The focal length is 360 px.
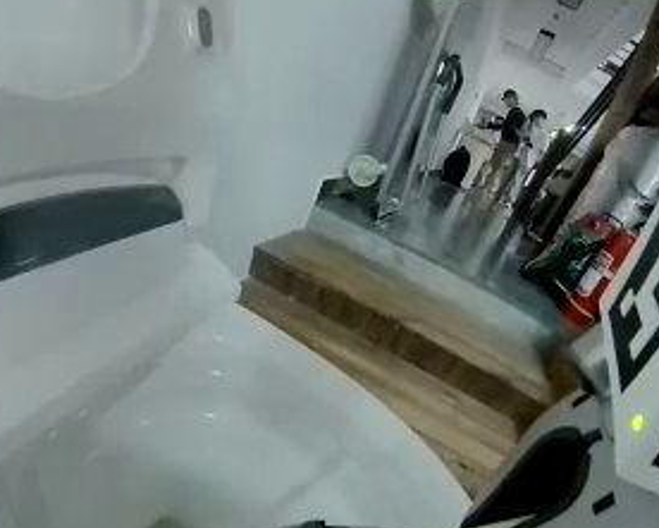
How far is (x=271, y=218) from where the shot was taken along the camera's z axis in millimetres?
1140

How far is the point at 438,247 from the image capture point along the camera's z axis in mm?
1509

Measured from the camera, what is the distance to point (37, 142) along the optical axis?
201mm

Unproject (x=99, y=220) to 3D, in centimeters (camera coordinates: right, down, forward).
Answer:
(-18.8, -4.2, 27.1)

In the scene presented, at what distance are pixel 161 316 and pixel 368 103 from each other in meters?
1.325

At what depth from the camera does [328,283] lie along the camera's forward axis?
3.537 ft

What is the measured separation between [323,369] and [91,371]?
0.234 m

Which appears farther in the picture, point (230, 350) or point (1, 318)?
point (230, 350)

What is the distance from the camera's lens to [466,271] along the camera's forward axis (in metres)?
1.375

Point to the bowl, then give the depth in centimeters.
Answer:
(261, 409), 39.0 centimeters

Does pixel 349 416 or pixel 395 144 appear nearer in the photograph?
pixel 349 416

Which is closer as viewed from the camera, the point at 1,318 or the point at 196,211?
the point at 1,318

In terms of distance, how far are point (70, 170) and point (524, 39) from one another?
5.618 metres

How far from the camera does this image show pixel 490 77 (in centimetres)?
453.6

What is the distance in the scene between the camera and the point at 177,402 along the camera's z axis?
392mm

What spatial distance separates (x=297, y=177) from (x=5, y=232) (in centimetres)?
101.2

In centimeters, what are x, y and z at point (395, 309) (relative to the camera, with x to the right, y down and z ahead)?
(19.9, 13.3, 107.7)

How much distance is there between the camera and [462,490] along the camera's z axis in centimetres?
28.8
